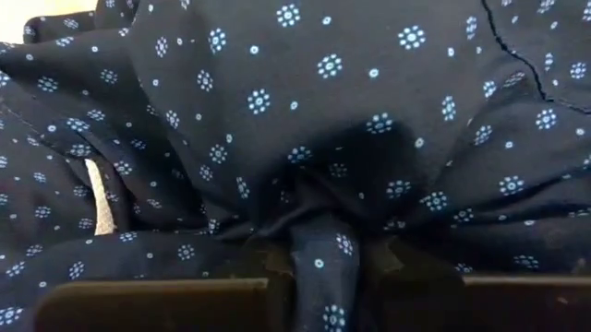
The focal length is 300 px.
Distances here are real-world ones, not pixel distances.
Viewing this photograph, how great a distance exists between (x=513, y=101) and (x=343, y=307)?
81 mm

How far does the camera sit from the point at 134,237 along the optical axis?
106mm

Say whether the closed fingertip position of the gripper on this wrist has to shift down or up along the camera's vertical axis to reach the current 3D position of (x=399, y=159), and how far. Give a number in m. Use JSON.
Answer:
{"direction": "up", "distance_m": 0.020}

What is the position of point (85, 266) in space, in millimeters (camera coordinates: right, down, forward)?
(-71, 35, 102)

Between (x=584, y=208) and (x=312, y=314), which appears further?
(x=584, y=208)

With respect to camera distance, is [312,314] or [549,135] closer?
[312,314]

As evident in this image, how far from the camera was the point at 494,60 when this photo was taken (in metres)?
0.09

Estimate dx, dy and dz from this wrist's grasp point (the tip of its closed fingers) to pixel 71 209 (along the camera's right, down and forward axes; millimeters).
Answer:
(-96, -1, 5)

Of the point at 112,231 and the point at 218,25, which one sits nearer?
the point at 218,25

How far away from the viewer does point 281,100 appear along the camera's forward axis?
8.1cm

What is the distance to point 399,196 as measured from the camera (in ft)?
0.28

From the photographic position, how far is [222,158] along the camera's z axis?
9.1cm

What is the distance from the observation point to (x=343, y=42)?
0.08m

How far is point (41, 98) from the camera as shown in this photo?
117 millimetres

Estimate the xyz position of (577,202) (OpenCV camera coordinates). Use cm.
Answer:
(8.8, 1.2, 9.2)

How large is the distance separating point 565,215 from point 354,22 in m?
0.09

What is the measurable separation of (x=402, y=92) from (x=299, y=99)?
27 mm

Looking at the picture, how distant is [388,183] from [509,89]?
50mm

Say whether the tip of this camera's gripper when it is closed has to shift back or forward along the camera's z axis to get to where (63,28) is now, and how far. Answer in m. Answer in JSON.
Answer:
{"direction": "forward", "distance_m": 0.021}

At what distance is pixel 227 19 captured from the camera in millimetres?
82

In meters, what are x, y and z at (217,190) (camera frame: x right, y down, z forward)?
(-0.025, 0.009, 0.098)

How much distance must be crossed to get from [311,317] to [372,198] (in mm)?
37

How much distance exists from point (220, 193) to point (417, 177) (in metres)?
0.06

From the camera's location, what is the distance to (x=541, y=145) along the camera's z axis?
9.1cm

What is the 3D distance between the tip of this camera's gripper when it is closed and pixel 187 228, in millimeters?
50
